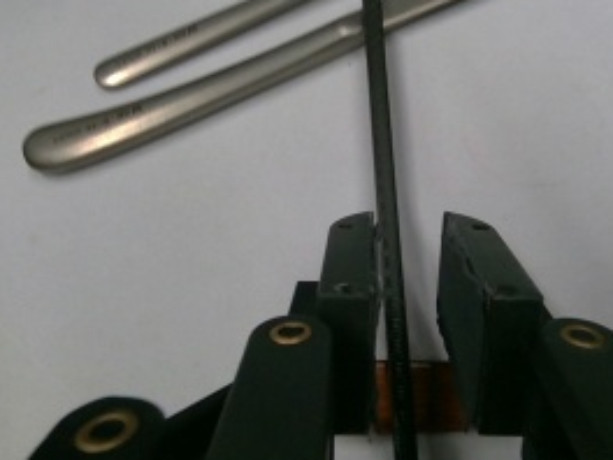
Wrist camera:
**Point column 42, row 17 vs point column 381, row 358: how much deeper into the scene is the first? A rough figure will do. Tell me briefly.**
0.10 m more distance.

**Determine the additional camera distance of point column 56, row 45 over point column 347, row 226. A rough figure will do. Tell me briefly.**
Around 0.10 m, I think.

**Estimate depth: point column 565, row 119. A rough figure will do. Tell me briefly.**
0.14 m.

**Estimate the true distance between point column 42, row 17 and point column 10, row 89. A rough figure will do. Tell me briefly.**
About 0.03 m.

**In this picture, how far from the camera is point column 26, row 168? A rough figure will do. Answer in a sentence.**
That's 0.17 m.

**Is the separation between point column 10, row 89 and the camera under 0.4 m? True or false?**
True

